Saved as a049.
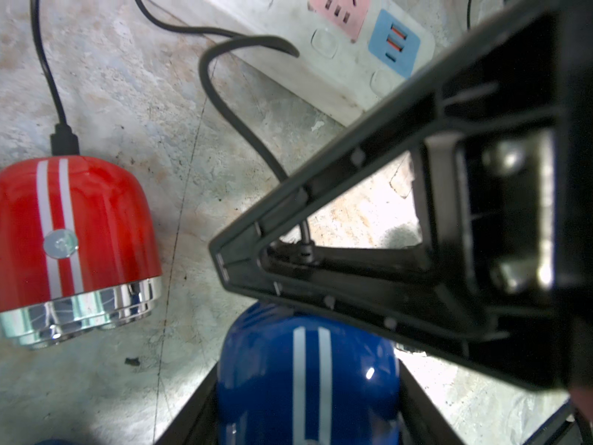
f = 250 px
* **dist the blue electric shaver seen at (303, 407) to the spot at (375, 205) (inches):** 5.6
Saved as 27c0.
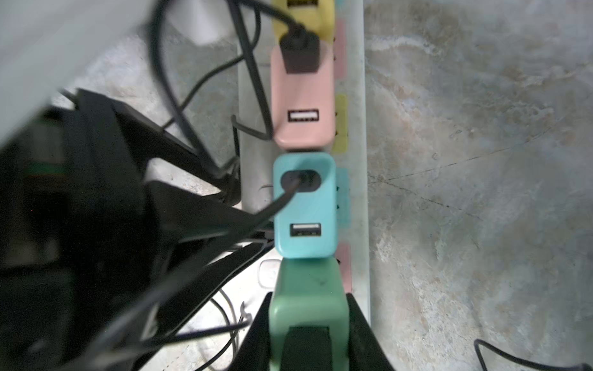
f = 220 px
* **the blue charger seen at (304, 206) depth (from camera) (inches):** 3.5
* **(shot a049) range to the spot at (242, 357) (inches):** 2.5
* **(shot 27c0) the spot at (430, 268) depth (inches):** 6.3
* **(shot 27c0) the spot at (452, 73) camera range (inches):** 6.2
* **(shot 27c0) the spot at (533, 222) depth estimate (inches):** 6.2
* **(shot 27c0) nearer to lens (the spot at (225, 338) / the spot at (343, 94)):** spot at (343, 94)
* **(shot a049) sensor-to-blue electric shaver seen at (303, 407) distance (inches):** 2.3
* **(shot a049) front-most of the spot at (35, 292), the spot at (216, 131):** spot at (35, 292)
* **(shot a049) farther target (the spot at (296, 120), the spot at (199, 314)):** spot at (296, 120)
